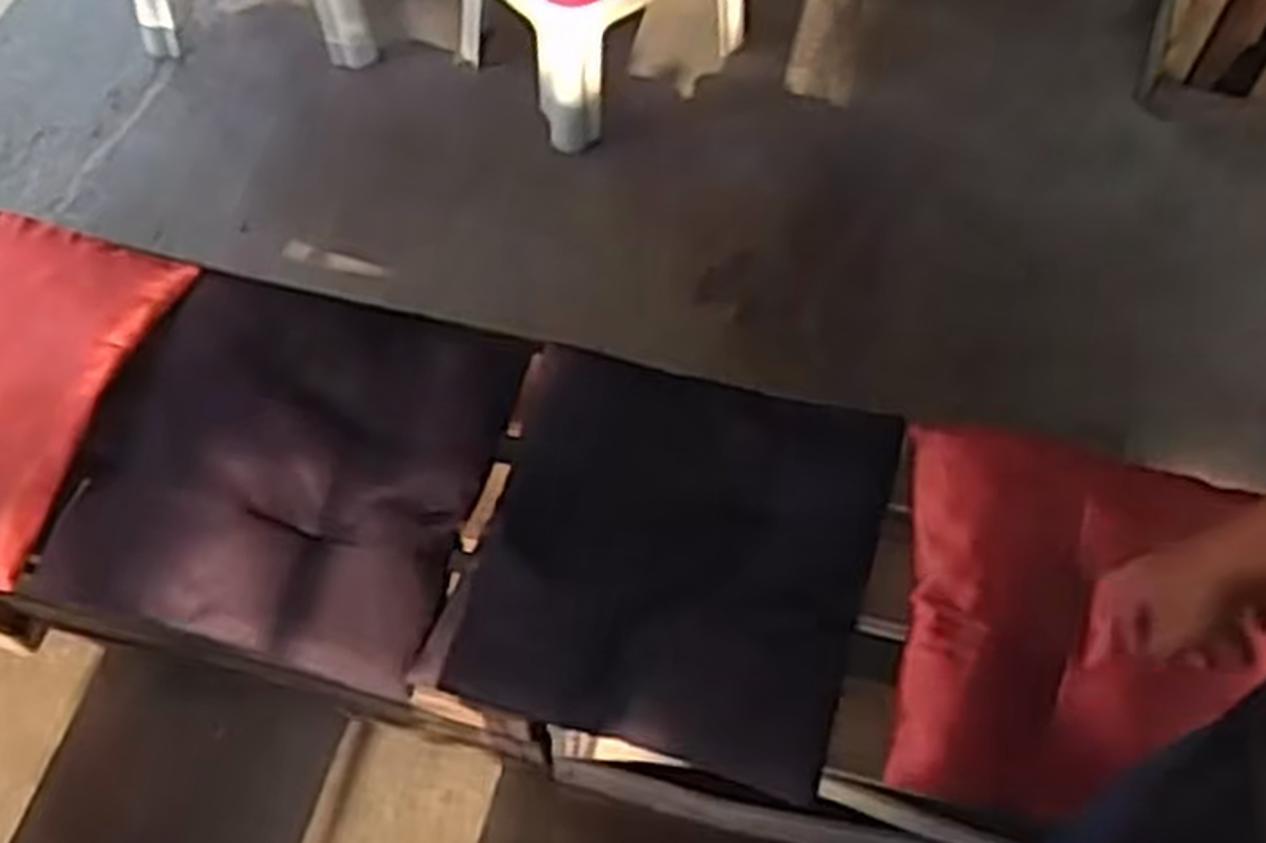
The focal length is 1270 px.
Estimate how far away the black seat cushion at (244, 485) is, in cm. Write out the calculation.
Edges: (95, 415), (462, 534)
True span ≈ 37.2 cm
Span in pixels = √((462 − 95)² + (534 − 415)²) = 386 px
Depth = focal length × true span ÷ span in pixels = 1270 × 37.2 ÷ 386 = 122.4 cm
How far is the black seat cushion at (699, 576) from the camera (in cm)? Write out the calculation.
Edges: (723, 386), (627, 745)
True span ≈ 34.2 cm
Span in pixels = √((723 − 627)² + (745 − 386)²) = 372 px
Depth = focal length × true span ÷ span in pixels = 1270 × 34.2 ÷ 372 = 116.8 cm
